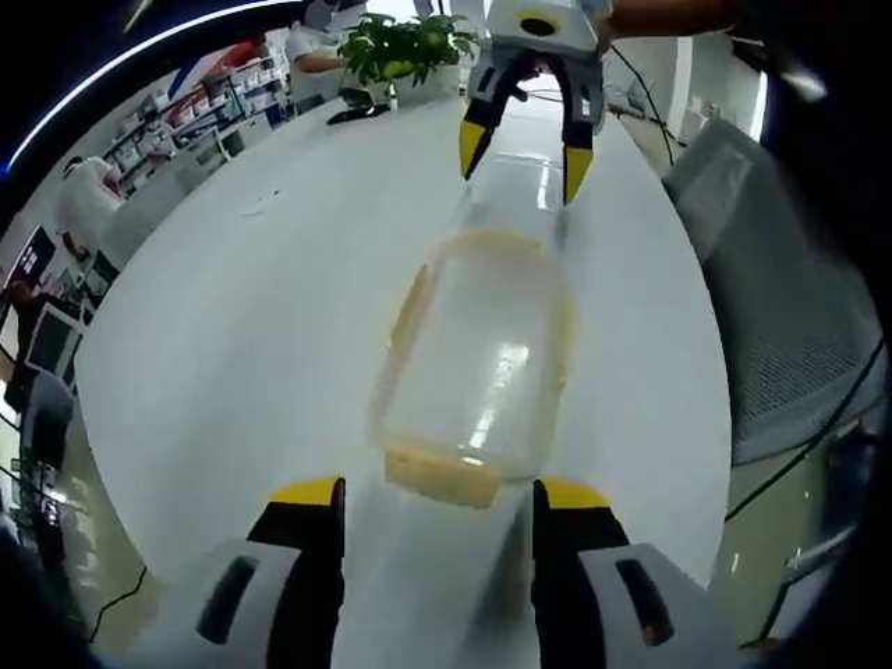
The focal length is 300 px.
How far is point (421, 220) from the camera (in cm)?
27.4
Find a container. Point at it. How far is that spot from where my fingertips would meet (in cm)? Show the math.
Where the fingertips would meet: at (434, 458), depth ≈ 12.4 cm
Container: at (463, 414), depth ≈ 17.1 cm
Forward = object depth - fingertip depth = 17.1 - 12.4 = 4.7 cm
Right of the fingertips ≈ 1.6 cm
Down from the fingertips ≈ -0.9 cm
Straight-line distance = sqrt(forward^2 + right^2 + down^2) = sqrt(4.7^2 + 1.6^2 + (-0.9)^2) = 5.0 cm
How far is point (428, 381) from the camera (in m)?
0.185
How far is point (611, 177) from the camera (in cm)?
31.5
